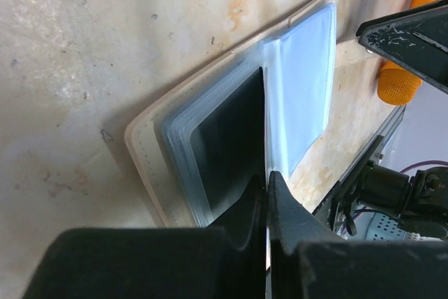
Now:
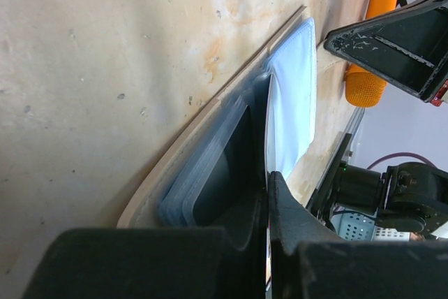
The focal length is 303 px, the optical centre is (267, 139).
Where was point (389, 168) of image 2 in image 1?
[419, 172]
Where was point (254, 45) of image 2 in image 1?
[277, 9]
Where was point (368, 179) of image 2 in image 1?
[394, 180]
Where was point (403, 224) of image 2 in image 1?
[426, 228]
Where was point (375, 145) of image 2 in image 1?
[410, 155]
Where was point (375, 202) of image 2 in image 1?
[399, 203]
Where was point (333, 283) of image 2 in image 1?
on the gripper
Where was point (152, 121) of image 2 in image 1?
[177, 47]
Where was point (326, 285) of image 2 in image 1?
on the gripper
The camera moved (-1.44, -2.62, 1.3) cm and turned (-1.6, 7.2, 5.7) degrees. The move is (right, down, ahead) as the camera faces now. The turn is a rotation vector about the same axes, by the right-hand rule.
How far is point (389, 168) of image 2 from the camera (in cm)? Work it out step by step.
In image 1: (419, 172)
Lens distortion: small
Without the rotation = (419, 172) rotated by (1.6, -7.2, -5.7) degrees = (376, 149)
Parallax in y = 149 - 168 = -19 px
Pixels from centre = 149 - 139 = 10 px
Depth = (focal length * move down - pixels from centre * move ahead) / parallax = (303 * (-2.62) - 10 * 1.3) / (-19) = (-793.86 - 13) / (-19) = -806.86 / (-19) = 42.5 cm
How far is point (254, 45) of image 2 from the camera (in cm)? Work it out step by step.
In image 1: (277, 9)
Lens distortion: small
Without the rotation = (277, 9) rotated by (1.6, -7.2, -5.7) degrees = (225, 0)
Parallax in y = 0 - 45 = -45 px
Pixels from centre = 0 - 139 = -139 px
Depth = (focal length * move down - pixels from centre * move ahead) / parallax = (303 * (-2.62) - (-139) * 1.3) / (-45) = (-793.86 - (-180.7)) / (-45) = -613.16 / (-45) = 13.6 cm
